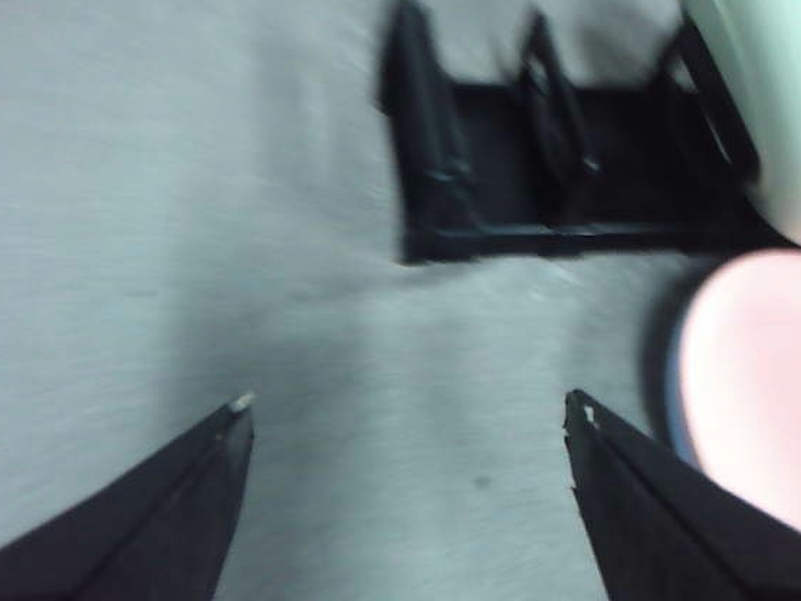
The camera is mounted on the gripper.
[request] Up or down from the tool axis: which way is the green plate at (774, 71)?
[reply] The gripper should go up.
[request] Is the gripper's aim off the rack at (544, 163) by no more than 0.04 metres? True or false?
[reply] False
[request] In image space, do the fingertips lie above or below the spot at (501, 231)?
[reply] In the photo, the fingertips are below the spot at (501, 231).
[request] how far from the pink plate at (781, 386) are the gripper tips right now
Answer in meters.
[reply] 0.298 metres, roughly.
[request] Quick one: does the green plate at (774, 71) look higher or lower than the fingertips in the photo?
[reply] In the photo, the green plate at (774, 71) appears higher than the fingertips.
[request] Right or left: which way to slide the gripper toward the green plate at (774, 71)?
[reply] Should be right.
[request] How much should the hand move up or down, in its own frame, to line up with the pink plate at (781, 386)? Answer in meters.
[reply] It's 0.114 metres down in the gripper's frame.
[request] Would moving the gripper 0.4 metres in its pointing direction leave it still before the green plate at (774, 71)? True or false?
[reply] False
